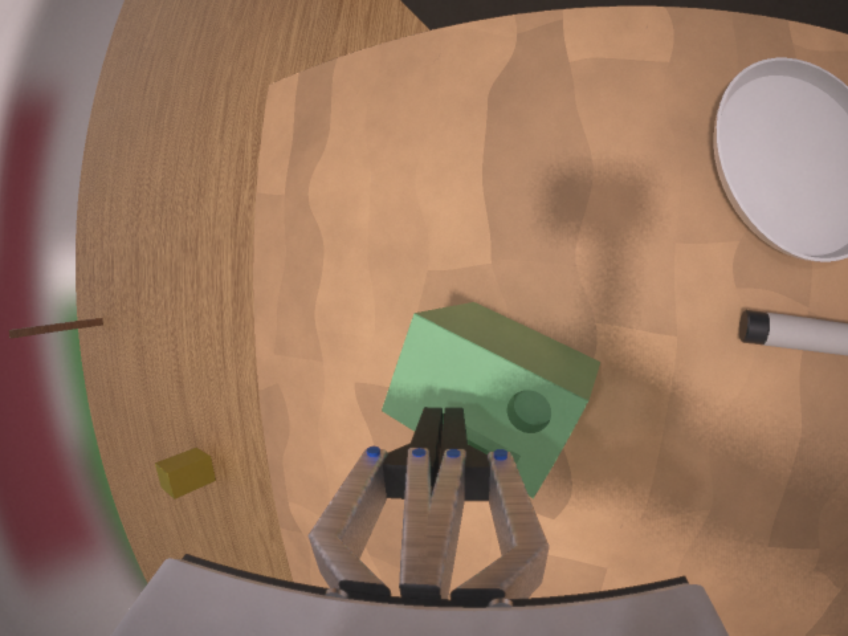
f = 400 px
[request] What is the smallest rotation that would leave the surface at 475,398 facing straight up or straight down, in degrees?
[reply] 0
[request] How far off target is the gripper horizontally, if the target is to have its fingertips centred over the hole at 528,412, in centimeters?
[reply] 3.1
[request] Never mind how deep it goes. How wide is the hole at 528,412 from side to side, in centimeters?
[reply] 2.0
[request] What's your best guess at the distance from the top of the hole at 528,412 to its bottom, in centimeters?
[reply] 1.1
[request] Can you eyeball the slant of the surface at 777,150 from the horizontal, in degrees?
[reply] 0
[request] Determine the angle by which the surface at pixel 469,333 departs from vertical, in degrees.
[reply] 1
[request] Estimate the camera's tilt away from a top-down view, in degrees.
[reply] 29
